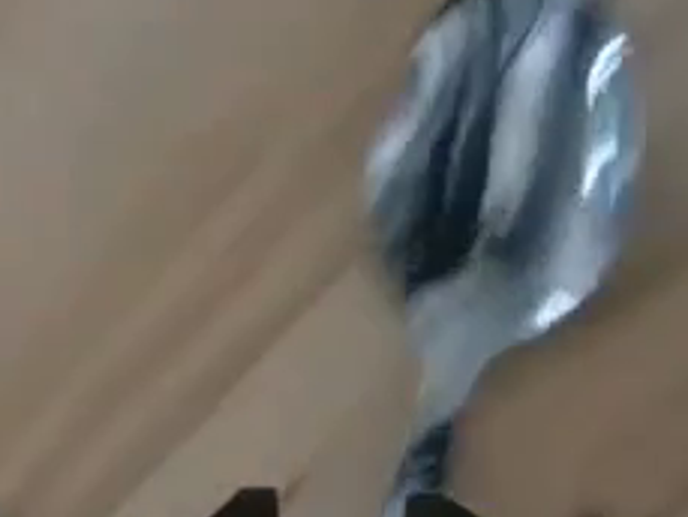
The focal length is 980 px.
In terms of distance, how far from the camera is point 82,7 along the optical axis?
7.37 inches

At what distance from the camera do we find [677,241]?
157 millimetres

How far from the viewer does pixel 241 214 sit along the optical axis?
6.98 inches

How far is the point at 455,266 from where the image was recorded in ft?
0.535

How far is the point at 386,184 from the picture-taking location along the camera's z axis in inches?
6.57

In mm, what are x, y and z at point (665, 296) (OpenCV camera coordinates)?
(50, 6, 157)

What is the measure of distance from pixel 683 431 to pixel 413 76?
7.2 cm

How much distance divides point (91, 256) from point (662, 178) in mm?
102

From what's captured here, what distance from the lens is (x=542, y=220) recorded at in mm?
158

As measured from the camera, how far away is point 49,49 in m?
0.189

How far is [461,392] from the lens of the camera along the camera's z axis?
165mm

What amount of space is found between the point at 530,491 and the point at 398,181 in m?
0.056

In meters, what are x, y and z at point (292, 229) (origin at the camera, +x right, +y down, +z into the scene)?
(-0.009, -0.005, 0.175)

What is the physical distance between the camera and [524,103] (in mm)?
159

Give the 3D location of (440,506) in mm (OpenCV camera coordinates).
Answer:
(10, 26, 99)

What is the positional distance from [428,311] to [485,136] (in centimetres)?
3.0

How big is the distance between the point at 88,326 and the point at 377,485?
0.064 m

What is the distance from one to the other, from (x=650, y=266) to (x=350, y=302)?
0.161ft
